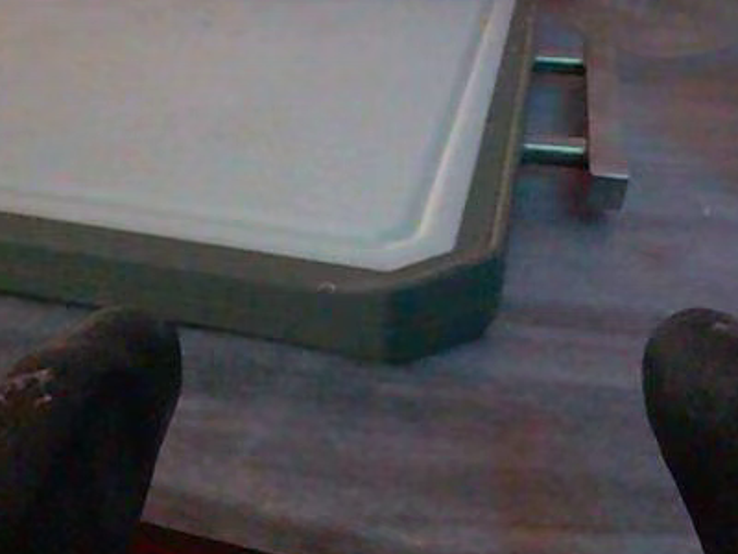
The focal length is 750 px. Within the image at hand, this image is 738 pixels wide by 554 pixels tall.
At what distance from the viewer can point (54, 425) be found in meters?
0.069

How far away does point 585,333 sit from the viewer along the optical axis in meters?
0.187

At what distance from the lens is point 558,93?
308 mm

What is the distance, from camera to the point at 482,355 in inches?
7.07

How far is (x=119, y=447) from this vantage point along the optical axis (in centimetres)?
8.0

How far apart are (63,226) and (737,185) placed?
208 mm

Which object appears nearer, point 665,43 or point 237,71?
point 237,71

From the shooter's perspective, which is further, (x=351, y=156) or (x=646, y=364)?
(x=351, y=156)

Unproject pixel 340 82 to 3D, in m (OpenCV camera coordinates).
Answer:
(-0.010, -0.068, 0.268)

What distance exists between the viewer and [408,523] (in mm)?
142

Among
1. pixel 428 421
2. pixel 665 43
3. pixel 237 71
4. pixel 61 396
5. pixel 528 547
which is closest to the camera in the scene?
pixel 61 396

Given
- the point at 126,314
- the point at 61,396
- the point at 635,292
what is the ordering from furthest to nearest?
the point at 635,292 > the point at 126,314 > the point at 61,396

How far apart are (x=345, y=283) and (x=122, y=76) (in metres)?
0.146

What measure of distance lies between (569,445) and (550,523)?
0.021 m

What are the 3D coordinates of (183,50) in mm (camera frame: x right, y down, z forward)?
(-71, -86, 292)

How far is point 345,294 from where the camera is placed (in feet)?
0.555

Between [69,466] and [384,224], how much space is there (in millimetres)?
126

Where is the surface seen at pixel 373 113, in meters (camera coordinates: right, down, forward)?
(0.002, -0.052, 0.245)

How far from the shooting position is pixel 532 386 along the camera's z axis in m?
0.171

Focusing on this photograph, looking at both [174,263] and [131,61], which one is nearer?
[174,263]

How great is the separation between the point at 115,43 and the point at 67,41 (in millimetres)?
19

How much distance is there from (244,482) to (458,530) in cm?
4.3

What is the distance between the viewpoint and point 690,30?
0.367 meters
